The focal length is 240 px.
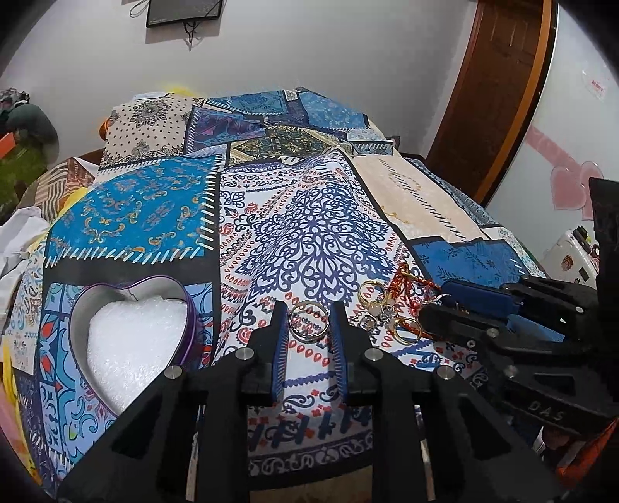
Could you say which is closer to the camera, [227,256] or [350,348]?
[350,348]

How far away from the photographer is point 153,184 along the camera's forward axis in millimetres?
252

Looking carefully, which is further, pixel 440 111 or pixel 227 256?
pixel 440 111

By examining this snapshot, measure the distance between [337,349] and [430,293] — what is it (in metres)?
0.10

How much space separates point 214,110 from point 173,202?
44.1cm

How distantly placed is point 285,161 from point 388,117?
174.2 centimetres

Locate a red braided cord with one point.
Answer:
(406, 281)

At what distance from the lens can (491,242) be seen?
9.65 inches

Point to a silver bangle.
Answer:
[308, 322]

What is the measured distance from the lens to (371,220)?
212mm

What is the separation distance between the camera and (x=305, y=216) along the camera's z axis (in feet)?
0.63

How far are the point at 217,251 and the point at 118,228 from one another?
4.69 inches

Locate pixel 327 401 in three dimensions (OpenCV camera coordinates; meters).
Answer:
(0.008, 0.071, 0.095)

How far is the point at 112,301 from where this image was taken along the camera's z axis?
127 millimetres

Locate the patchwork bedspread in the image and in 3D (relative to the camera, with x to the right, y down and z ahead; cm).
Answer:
(310, 217), at (0.0, -2.6, 19.0)

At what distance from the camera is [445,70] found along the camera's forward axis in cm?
136.1

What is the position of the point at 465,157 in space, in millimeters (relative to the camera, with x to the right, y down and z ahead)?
(1247, -739, 1516)

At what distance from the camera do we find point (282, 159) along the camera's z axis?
1.053 ft

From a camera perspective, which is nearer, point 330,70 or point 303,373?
point 303,373

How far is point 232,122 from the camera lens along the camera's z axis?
53.3cm
